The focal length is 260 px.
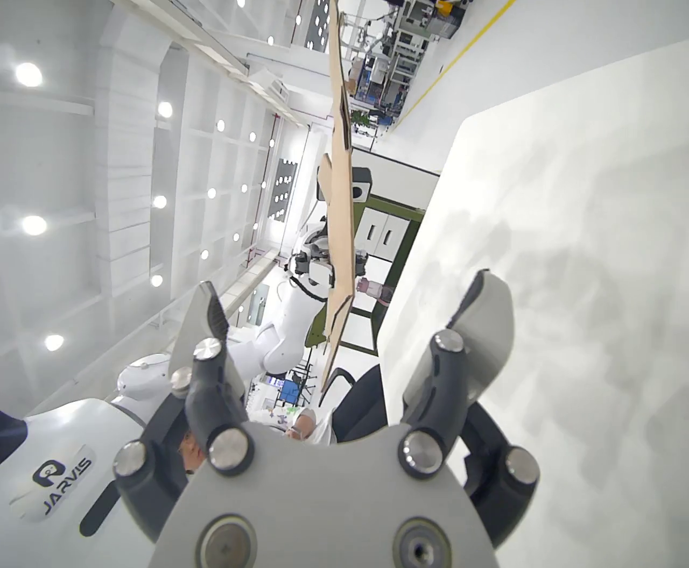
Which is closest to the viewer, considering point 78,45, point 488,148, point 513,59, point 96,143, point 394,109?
point 488,148

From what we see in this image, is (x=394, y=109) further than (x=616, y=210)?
Yes

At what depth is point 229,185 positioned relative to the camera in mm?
5857

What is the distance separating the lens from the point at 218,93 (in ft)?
15.776

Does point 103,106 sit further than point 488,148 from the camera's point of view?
Yes

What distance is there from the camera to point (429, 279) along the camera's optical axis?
0.485 metres

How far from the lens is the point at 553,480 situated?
0.167 metres

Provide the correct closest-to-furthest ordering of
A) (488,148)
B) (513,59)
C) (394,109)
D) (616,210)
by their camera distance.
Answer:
(616,210) < (488,148) < (513,59) < (394,109)

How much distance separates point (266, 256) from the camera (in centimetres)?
700.9

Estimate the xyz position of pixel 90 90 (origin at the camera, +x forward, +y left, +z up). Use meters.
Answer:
(3.197, 3.463, 2.460)

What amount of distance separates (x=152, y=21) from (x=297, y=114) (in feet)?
10.742

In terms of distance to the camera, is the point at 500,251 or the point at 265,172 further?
the point at 265,172

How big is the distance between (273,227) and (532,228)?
708.2cm

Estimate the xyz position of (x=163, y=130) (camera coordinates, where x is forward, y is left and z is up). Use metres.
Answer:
(4.238, 3.044, 2.378)

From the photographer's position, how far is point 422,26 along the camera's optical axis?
3.150 metres

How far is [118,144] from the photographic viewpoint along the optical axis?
358.8 cm

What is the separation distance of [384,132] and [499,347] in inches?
236.03

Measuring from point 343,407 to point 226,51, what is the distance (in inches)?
217.94

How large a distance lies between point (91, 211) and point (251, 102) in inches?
156.82

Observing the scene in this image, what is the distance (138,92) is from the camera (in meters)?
3.596

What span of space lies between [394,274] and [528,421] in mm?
1019

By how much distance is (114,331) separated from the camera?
415.3 cm

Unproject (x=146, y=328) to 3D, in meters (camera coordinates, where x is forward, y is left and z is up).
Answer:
(4.638, 3.656, -1.148)
